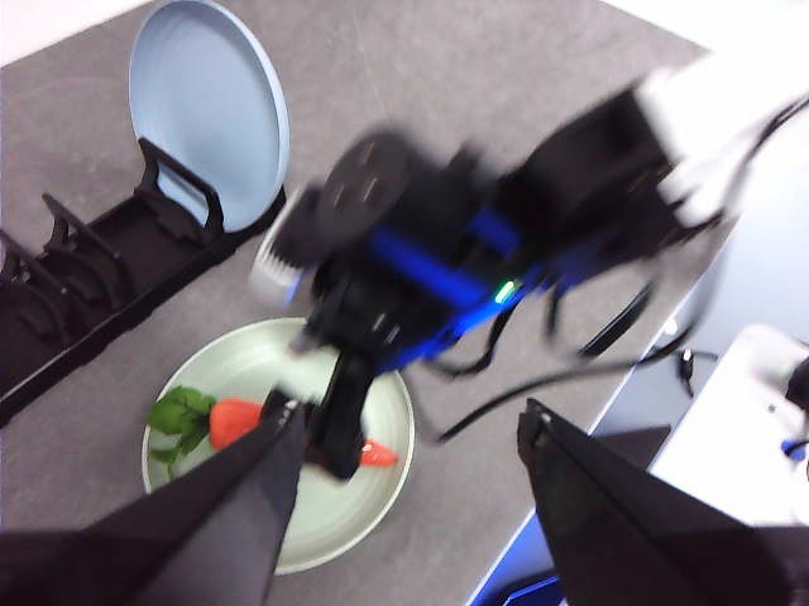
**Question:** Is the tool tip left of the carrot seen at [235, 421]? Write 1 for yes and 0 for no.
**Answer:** 0

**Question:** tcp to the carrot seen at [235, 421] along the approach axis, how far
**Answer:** The carrot seen at [235, 421] lies ahead of the gripper tips, along the gripper axis, by 10.2 inches.

